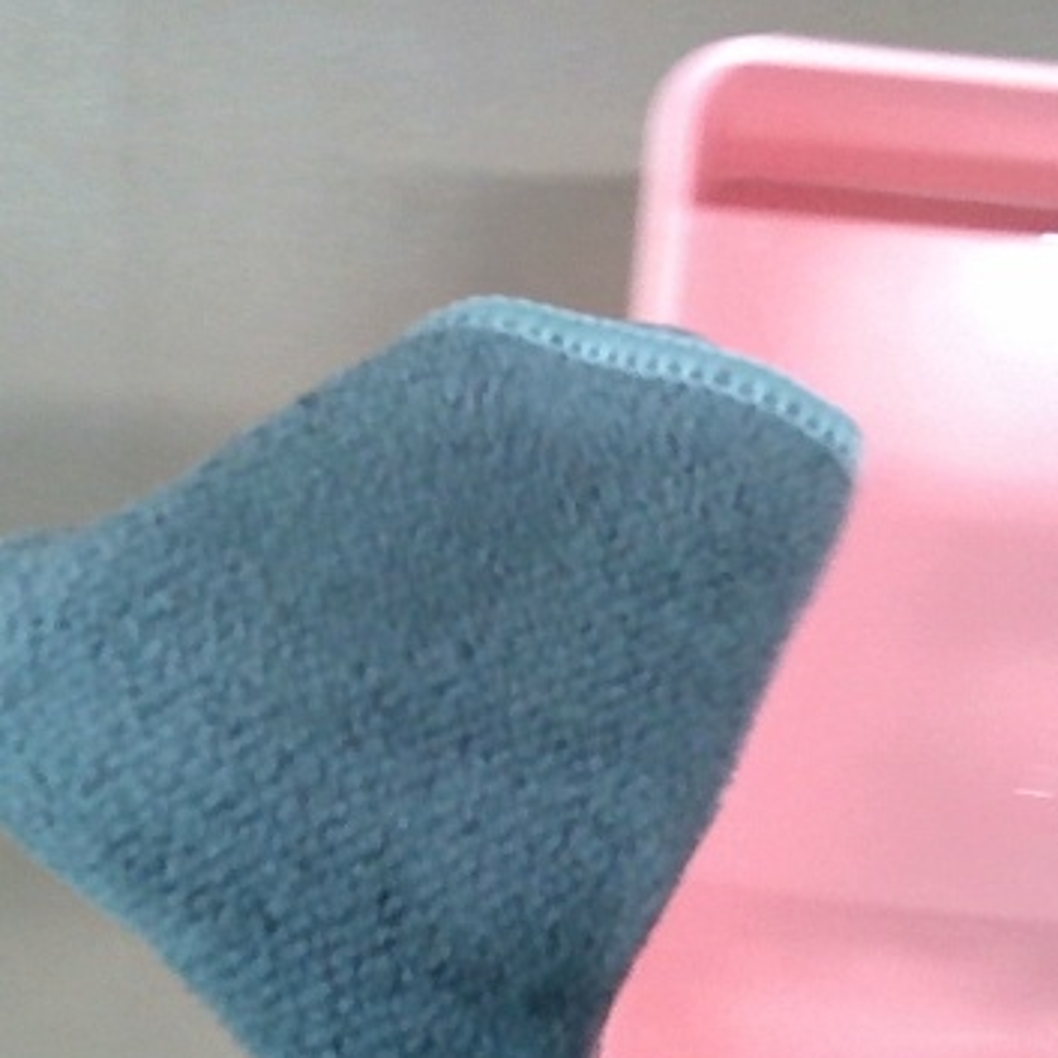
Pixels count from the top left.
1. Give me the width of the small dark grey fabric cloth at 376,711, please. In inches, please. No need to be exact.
3 in.
